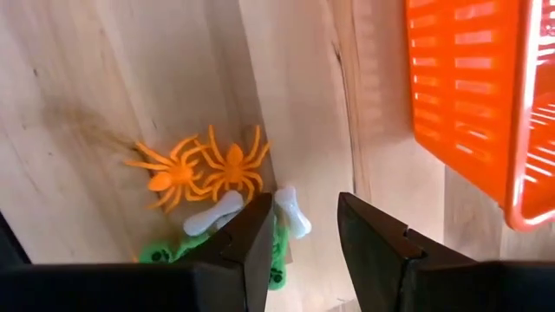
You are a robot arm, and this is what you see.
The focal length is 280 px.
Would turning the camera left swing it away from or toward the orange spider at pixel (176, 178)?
toward
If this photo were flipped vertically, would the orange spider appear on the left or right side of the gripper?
left
